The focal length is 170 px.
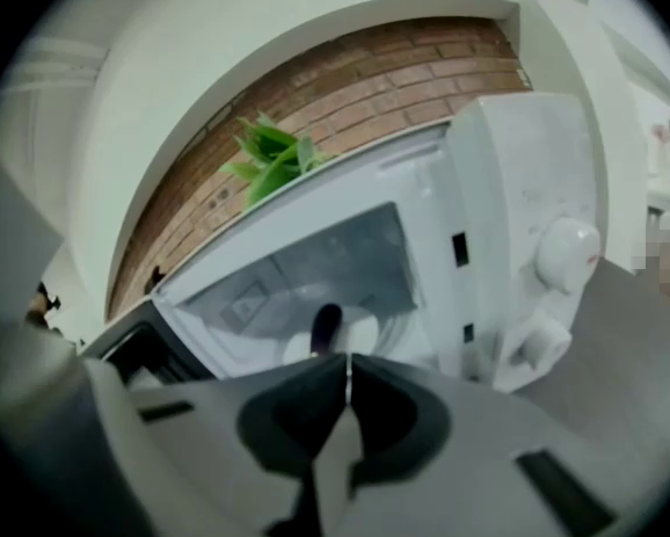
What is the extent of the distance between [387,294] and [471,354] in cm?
18.4

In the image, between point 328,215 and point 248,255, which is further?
point 248,255

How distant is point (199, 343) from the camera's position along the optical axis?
0.656 feet

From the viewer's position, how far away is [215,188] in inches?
19.93

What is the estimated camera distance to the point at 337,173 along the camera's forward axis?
0.087 m

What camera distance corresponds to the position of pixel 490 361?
0.102m

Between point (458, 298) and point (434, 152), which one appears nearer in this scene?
point (434, 152)

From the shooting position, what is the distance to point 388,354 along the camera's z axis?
0.639 feet

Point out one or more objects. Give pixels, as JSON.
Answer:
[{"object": "dark purple eggplant", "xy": [325, 321]}, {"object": "open white microwave", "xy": [518, 197]}]

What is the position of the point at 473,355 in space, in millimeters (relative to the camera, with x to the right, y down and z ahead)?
(131, 83, 127)

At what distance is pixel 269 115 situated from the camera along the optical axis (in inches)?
15.35

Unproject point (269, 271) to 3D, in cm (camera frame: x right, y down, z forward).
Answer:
(-15.5, 0.8, 40.2)

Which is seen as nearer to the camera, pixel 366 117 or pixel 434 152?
pixel 434 152

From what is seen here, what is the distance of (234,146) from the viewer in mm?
440

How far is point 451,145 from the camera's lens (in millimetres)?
67

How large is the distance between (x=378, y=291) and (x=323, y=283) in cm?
14.9

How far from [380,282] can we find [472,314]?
239 millimetres

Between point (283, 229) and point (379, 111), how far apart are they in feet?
1.521
